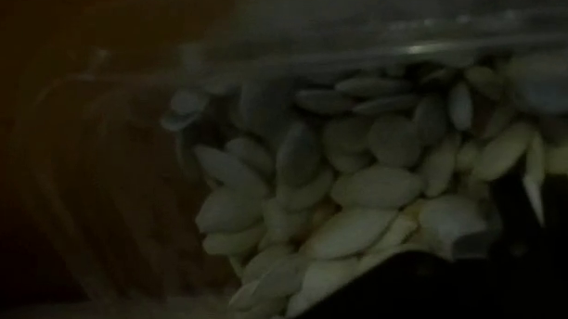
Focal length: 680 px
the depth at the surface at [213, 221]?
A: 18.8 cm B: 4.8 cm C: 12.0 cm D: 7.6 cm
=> A
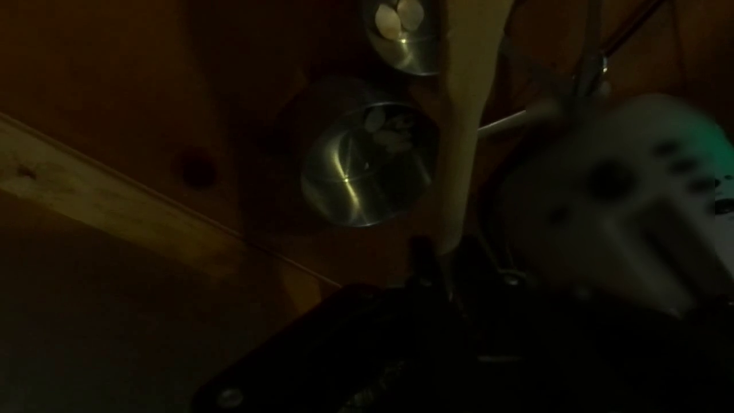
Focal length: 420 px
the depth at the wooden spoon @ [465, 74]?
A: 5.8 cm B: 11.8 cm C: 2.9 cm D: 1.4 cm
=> B
